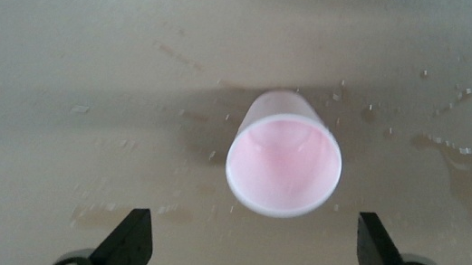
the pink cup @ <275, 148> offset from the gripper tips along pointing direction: 6 inches
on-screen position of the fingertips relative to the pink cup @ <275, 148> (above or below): below
